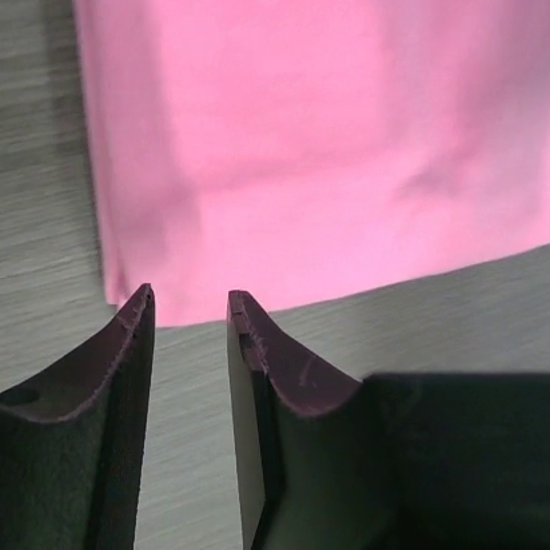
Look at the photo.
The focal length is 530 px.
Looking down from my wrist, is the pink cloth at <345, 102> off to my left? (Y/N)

N

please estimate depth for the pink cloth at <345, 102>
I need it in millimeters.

200

